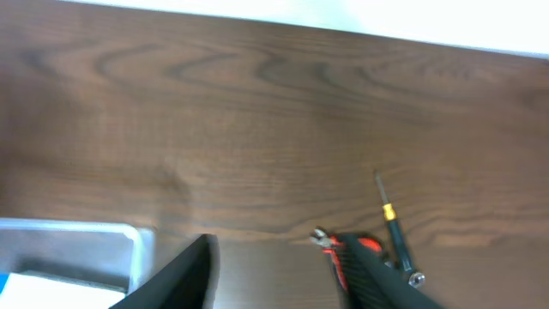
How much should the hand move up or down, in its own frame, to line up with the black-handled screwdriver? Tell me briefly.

Should be 264 mm down.

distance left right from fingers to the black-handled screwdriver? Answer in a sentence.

It's 211 mm right.

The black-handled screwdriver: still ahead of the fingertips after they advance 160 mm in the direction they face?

Yep.

